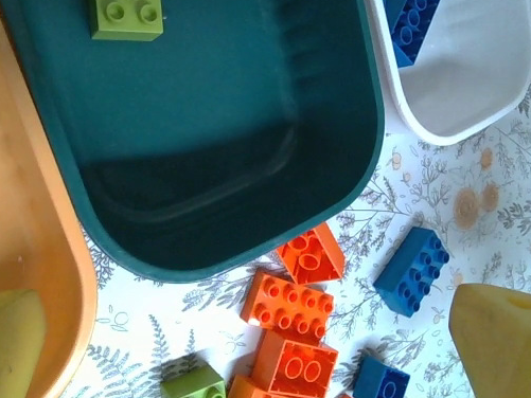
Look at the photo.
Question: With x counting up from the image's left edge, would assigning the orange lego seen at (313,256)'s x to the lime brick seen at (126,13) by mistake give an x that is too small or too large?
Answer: Too large.

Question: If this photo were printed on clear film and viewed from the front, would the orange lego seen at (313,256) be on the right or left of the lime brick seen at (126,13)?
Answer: Right.

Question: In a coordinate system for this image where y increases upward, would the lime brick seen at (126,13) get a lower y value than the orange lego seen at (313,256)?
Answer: No.

